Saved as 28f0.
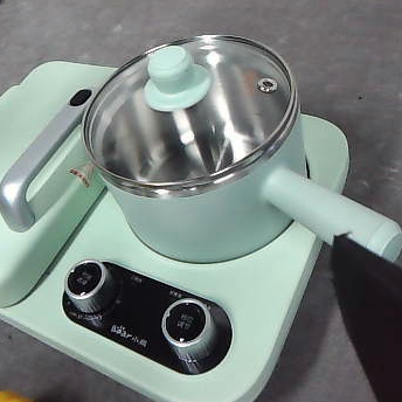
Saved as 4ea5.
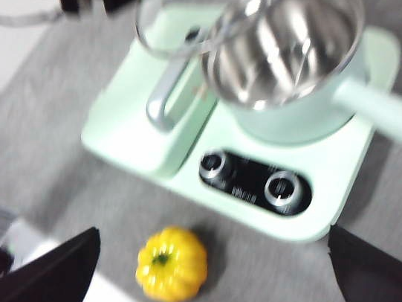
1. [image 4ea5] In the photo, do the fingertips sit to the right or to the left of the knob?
left
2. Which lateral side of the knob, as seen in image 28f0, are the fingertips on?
right
